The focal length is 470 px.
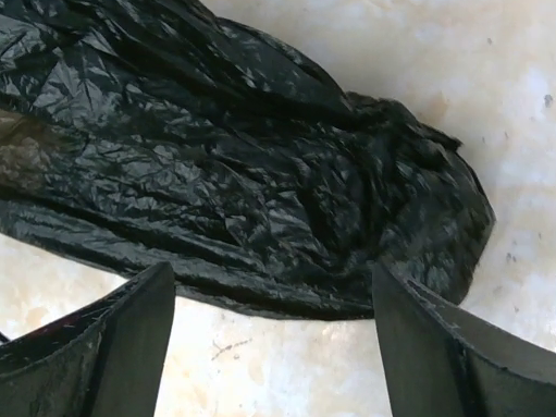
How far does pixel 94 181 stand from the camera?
0.256 meters

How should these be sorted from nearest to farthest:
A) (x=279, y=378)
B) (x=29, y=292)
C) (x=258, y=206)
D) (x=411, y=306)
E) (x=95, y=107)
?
(x=411, y=306) → (x=95, y=107) → (x=258, y=206) → (x=279, y=378) → (x=29, y=292)

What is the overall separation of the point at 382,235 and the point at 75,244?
0.184 m

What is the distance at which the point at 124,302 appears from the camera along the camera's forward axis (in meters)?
0.106

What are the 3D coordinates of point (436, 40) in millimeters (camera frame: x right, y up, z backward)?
(89, 94, -261)

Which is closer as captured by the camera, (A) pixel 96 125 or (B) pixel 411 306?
(B) pixel 411 306

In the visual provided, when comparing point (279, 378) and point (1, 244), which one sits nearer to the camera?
point (279, 378)

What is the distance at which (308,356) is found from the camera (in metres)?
0.279

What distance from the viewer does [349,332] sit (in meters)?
0.271

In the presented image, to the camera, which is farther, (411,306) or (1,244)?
(1,244)

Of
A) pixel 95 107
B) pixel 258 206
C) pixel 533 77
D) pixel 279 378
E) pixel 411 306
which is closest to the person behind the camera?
pixel 411 306

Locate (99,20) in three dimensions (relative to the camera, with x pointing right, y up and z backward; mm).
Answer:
(-69, 73, -183)

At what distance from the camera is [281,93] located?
19.7cm

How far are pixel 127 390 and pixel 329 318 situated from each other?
6.36 inches

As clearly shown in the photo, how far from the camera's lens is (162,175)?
228 millimetres

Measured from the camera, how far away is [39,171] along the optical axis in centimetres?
26.3

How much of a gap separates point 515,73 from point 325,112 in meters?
0.117

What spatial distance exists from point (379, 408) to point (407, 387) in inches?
6.74

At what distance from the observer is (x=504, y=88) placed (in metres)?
0.247

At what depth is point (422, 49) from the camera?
264 millimetres

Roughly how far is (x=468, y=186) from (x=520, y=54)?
9.2cm

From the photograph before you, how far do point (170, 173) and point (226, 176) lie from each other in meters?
0.033

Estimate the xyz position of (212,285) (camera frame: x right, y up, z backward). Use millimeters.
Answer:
(-36, -43, -263)
